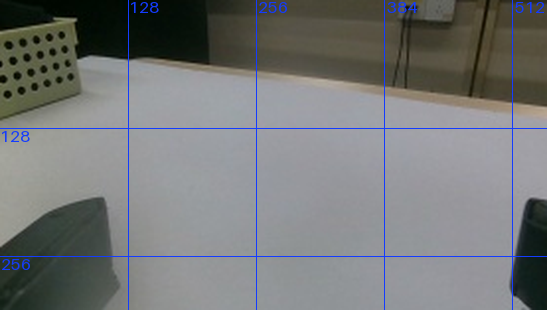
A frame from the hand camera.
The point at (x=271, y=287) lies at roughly 0.206 meters from the camera.
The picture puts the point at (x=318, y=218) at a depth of 0.260 meters.
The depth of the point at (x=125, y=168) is 0.329 meters.
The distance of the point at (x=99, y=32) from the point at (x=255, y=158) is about 0.960 meters.
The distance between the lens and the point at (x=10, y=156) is 0.357 meters.
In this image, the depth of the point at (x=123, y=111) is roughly 0.449 meters.
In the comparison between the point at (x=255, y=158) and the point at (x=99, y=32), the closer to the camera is the point at (x=255, y=158).
